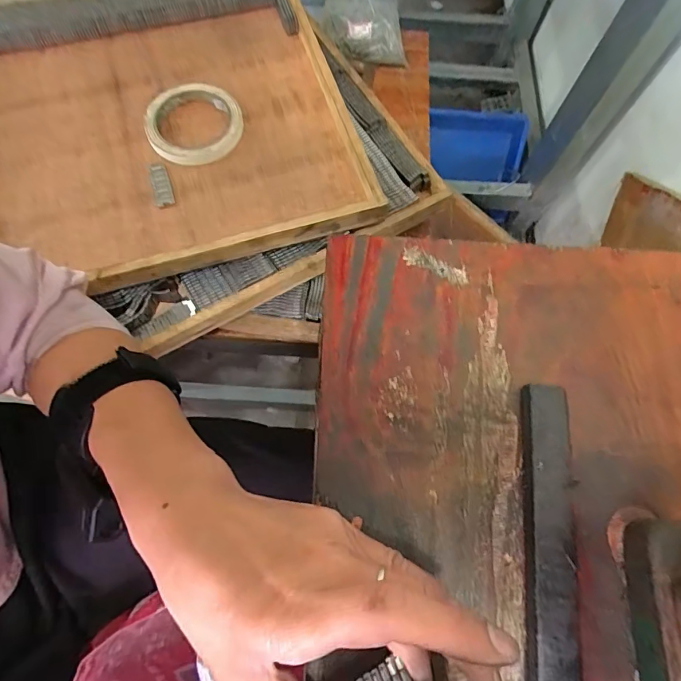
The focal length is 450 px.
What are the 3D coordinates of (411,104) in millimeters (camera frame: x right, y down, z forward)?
(99, -326, 617)

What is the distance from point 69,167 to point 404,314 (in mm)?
413

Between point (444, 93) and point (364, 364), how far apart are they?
46.95 inches

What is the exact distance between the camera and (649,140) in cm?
75.7

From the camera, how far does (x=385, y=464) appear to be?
23.1cm

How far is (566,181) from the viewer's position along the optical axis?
947mm

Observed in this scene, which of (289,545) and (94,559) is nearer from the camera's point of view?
(289,545)

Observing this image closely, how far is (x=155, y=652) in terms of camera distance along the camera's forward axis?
0.423 meters

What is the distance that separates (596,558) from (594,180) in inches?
34.62

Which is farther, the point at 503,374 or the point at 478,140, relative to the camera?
the point at 478,140

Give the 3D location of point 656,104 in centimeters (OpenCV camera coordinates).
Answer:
(52.0, -38.9, 73.5)

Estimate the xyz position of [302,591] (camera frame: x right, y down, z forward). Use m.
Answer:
(-0.014, 0.089, 0.158)

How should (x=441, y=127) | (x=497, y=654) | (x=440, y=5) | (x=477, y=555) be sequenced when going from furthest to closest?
(x=440, y=5) → (x=441, y=127) → (x=477, y=555) → (x=497, y=654)

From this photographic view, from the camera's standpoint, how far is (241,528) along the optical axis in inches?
7.35

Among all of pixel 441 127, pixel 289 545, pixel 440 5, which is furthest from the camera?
pixel 440 5

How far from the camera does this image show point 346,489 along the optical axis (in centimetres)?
22.5

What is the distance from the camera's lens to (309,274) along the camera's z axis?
467mm

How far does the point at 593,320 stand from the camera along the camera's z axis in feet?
0.863

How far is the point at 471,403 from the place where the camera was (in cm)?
24.4

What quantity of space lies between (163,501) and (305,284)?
0.316 metres

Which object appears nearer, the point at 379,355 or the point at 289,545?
the point at 289,545

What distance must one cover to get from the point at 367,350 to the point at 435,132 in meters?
0.981

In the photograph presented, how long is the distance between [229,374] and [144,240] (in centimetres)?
61.3
